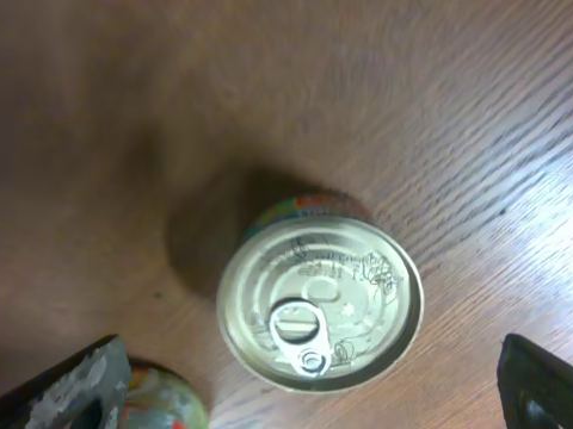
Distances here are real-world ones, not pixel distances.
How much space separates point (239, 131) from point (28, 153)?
8.7 centimetres

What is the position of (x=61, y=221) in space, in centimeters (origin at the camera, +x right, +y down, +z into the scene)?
(-9.7, 0.3, 17.5)

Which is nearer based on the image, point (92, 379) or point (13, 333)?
point (92, 379)

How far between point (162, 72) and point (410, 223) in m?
0.118

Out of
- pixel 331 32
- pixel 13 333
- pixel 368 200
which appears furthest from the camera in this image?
pixel 13 333

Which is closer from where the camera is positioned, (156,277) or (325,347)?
(325,347)

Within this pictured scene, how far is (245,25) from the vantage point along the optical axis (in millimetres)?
144

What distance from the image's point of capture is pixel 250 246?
13.9 centimetres

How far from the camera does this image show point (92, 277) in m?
0.183

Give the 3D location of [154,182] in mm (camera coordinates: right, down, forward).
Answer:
(-55, -13, 166)

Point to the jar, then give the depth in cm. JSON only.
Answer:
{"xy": [165, 405], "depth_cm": 18.0}

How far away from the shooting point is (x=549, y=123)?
0.148m

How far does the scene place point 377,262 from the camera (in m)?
0.134

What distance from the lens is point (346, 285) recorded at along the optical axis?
5.50 inches

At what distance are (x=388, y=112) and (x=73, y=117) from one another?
0.410 feet

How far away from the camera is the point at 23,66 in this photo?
0.504 ft

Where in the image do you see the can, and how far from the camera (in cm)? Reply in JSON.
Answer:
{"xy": [320, 304], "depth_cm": 14.2}

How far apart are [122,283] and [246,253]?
0.077 metres

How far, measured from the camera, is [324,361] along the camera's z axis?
145mm
